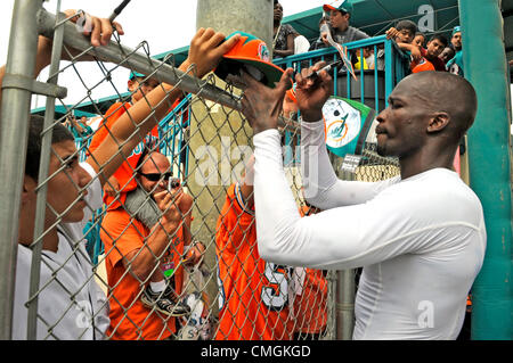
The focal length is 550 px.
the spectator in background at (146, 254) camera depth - 216 cm.
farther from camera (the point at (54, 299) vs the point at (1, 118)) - The point at (54, 299).
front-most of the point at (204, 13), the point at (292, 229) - The point at (292, 229).
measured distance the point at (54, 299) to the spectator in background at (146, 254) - 68 cm.
